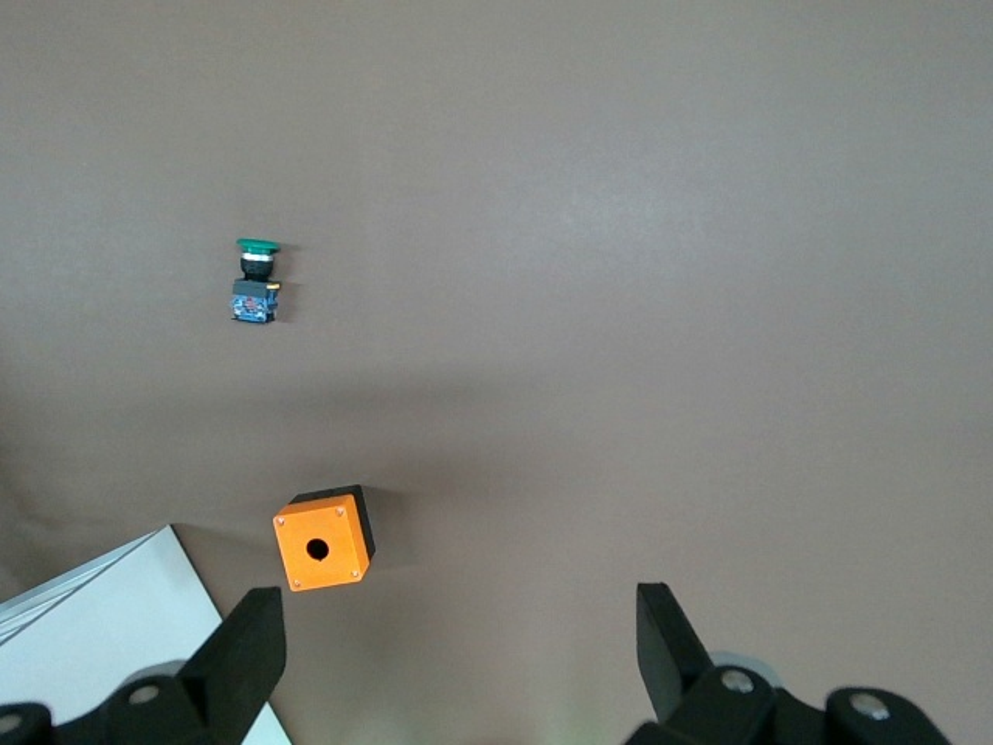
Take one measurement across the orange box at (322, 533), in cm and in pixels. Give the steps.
Actual size ≈ 9.1 cm
Endpoints: (314, 493), (334, 584)
Size in pixels = sqrt((334 - 314)^2 + (584 - 493)^2) = 93 px
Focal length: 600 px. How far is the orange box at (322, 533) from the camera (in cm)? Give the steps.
Distance = focal length * actual size / size in pixels = 600 * 9.1 / 93 = 58.7 cm
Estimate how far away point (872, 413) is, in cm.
60.4
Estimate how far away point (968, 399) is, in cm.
59.9
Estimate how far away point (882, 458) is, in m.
0.61
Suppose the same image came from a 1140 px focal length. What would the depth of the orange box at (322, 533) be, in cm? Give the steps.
Distance = focal length * actual size / size in pixels = 1140 * 9.1 / 93 = 111.5 cm
